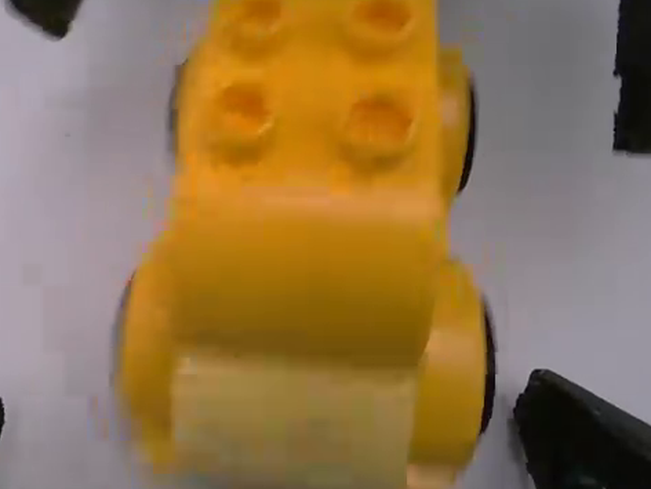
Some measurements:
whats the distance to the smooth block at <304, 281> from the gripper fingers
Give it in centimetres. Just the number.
3.8
